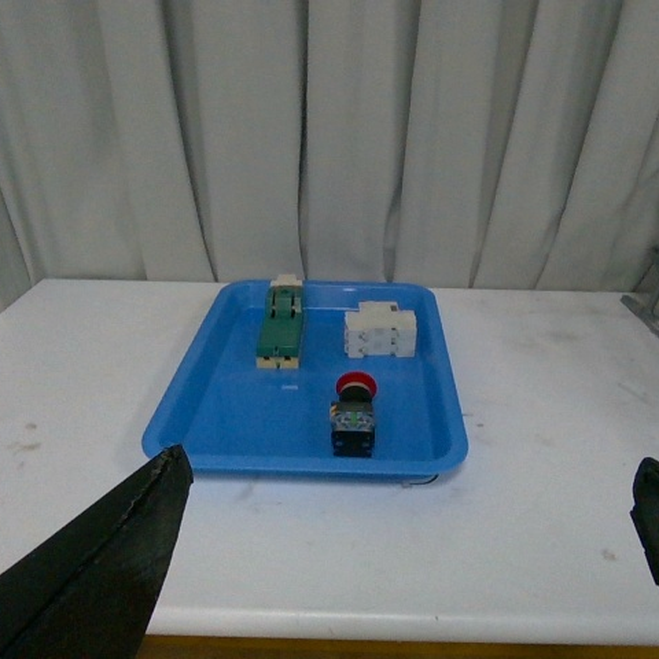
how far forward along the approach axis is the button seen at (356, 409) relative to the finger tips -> 30 centimeters
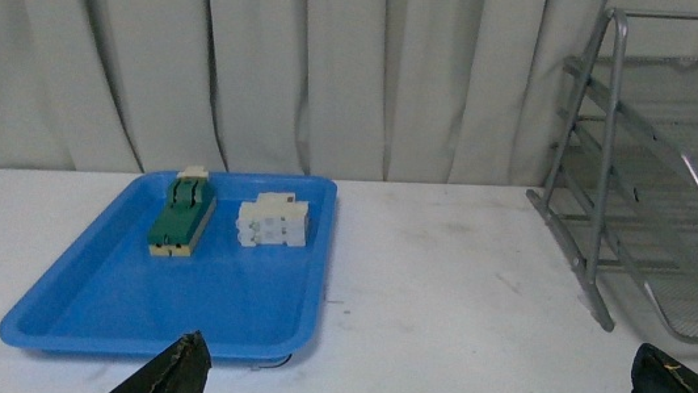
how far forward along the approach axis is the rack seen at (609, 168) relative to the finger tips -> 36 centimeters
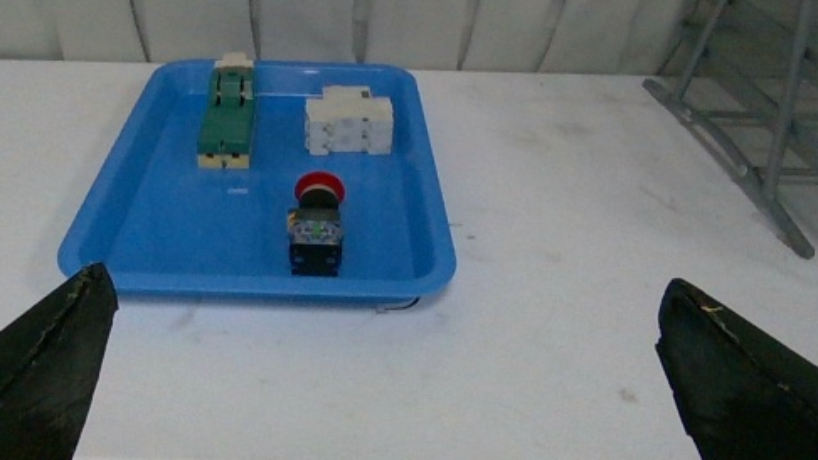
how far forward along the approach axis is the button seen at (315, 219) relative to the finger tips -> 30 centimeters
